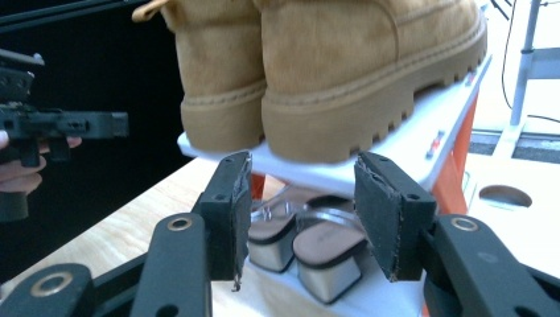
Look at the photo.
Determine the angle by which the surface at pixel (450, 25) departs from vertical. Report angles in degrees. 8
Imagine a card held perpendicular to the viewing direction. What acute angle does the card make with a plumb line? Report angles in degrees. 30
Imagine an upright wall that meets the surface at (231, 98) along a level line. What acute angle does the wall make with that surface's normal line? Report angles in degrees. 64
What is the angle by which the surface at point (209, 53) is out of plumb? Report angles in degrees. 13
